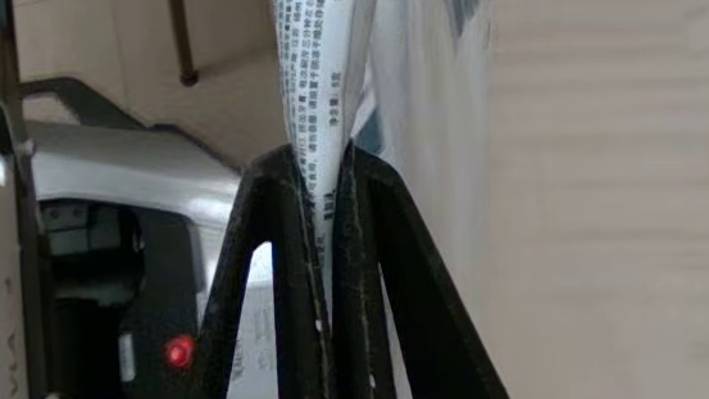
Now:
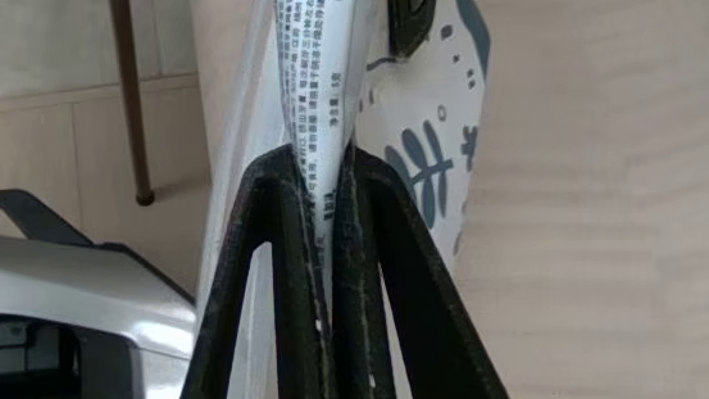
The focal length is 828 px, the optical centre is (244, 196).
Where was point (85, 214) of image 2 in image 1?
[132, 98]
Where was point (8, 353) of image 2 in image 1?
[71, 234]
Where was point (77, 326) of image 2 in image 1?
[135, 206]
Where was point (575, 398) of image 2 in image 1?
[634, 241]
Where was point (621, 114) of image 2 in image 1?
out of view
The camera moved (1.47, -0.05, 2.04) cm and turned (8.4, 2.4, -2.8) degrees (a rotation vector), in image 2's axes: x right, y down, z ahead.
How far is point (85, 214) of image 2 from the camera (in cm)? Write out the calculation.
Same point in image 1: (132, 98)
Lens distortion: small
With the camera's turn undone = (132, 98) rotated by (-8.4, -2.4, 2.8) degrees = (99, 213)
Parallax in x = 99 − 85 = 14 px
Pixels from centre = 99 − 244 = -145 px
Depth = (focal length × move right − pixels from centre × move ahead) ÷ parallax = (828 × 1.47 − (-145) × 2.04) ÷ 14 = (1217.16 − (-295.8)) ÷ 14 = 1512.96 ÷ 14 = 108.1 cm
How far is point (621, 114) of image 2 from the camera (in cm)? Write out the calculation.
Same point in image 1: out of view, so can't triangulate
Estimated depth ≈ 27.8 cm
